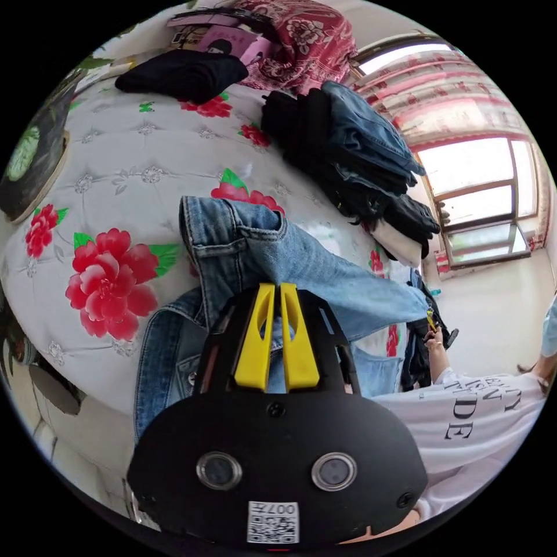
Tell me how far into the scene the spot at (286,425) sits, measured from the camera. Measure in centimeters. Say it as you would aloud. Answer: Four centimetres.
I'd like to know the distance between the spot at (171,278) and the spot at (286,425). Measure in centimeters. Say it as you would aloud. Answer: Nineteen centimetres.
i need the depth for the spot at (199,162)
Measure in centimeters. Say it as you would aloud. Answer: Nineteen centimetres.
